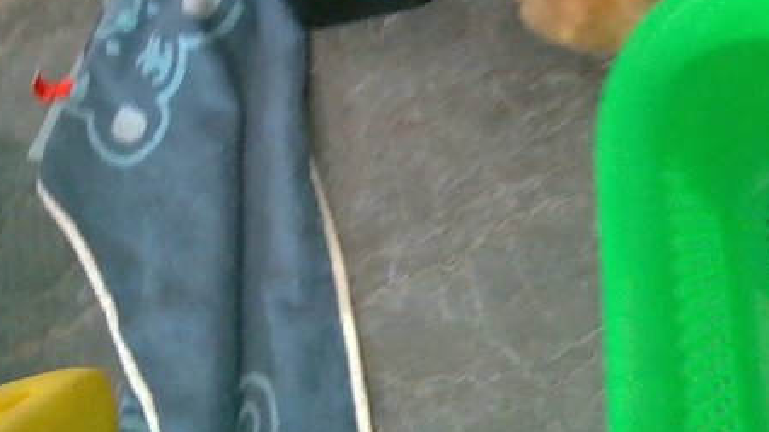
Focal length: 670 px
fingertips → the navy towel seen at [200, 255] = 29.6 cm.
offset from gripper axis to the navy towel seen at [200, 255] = Left 13.2 cm, then down 13.6 cm.
